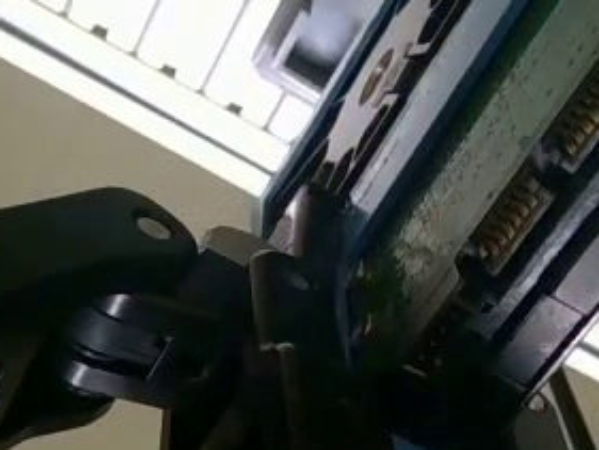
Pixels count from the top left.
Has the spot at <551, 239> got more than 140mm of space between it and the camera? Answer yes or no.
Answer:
no
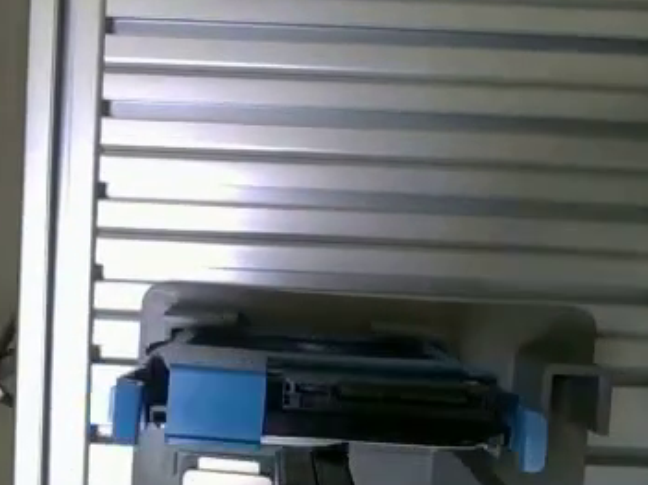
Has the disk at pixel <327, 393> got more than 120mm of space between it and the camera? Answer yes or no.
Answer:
yes
